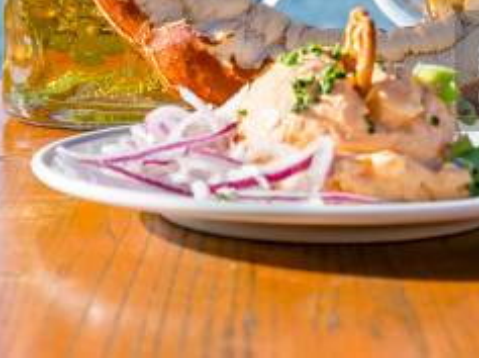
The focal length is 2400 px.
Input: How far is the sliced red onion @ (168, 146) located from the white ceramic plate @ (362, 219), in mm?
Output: 98 millimeters
